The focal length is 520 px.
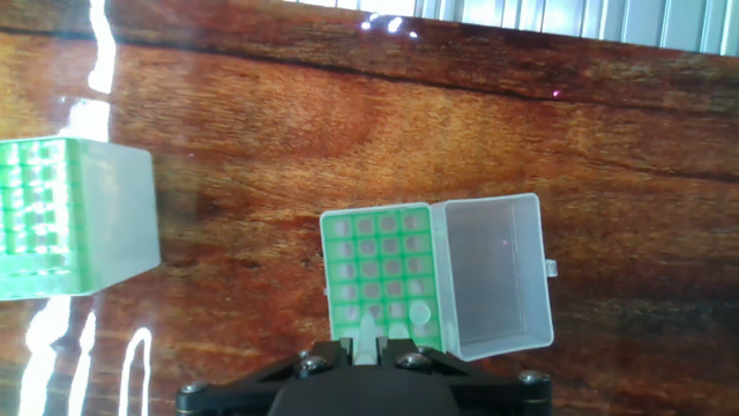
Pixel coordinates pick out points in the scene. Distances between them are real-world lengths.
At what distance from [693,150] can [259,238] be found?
1.467 feet

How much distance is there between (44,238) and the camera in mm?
403

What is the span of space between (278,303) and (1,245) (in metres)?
0.24

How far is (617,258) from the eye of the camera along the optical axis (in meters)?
0.53

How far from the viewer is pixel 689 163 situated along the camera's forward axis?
1.720ft

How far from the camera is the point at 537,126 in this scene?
52.7 cm

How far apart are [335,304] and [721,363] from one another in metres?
0.41

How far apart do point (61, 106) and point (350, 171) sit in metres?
0.30

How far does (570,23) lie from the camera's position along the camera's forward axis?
1.719 feet

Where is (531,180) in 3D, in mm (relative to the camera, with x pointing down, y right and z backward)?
(-23, 161, -529)

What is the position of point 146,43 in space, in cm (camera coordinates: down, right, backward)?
(-16.3, -23.1, -53.4)

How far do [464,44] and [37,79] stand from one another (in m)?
0.44

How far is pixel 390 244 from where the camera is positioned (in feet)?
1.31

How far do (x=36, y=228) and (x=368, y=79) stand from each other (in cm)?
32.0

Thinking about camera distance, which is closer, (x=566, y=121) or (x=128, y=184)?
(x=128, y=184)

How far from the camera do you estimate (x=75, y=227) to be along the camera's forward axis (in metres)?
0.41

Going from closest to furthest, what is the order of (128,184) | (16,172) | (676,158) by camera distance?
(16,172) → (128,184) → (676,158)

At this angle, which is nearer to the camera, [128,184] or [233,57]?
[128,184]

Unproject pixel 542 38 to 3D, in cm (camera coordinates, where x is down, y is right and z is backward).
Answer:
(-16.5, 16.9, -52.4)

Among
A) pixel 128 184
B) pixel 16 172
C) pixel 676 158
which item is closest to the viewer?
pixel 16 172

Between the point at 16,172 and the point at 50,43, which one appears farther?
the point at 50,43

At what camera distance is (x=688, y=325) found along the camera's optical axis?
530 millimetres

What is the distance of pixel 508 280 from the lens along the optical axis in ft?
1.73
